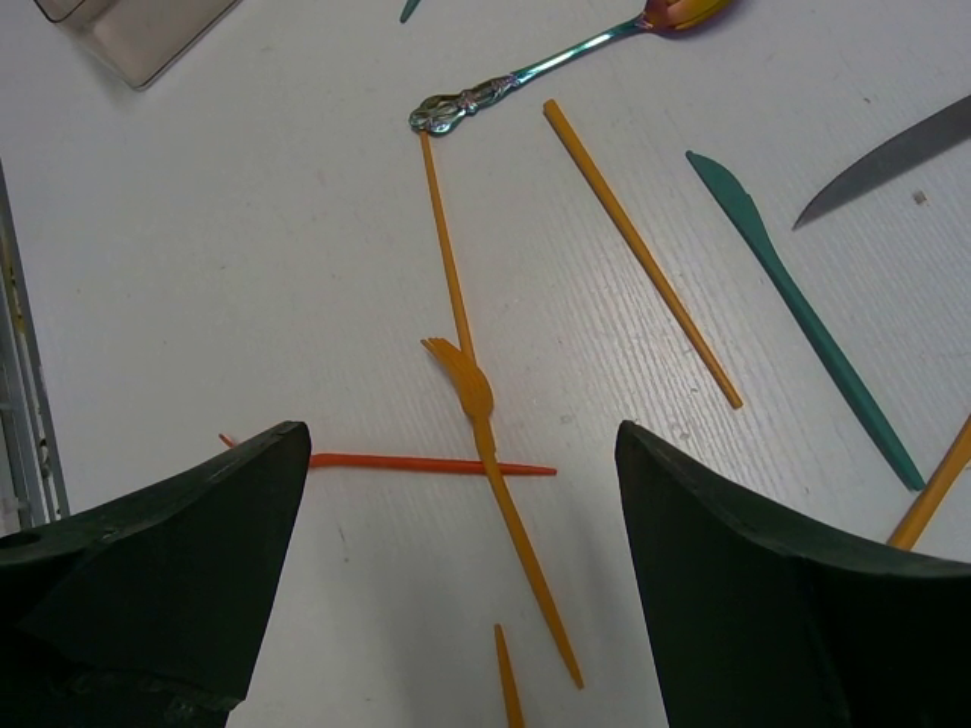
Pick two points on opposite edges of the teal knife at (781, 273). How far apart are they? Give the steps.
Real size ~ 18.2 cm
Endpoints: (705, 157), (921, 487)
Size in pixels = sqrt((921 - 705)**2 + (487 - 157)**2) = 394 px
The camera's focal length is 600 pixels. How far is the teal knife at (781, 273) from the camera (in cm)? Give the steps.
Depth = focal length * real size / size in pixels = 600 * 18.2 / 394 = 27.7 cm
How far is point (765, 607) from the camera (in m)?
0.072
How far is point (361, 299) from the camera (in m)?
0.326
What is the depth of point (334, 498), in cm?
31.0
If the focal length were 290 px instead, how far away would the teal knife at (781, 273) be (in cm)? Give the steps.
Depth = focal length * real size / size in pixels = 290 * 18.2 / 394 = 13.4 cm
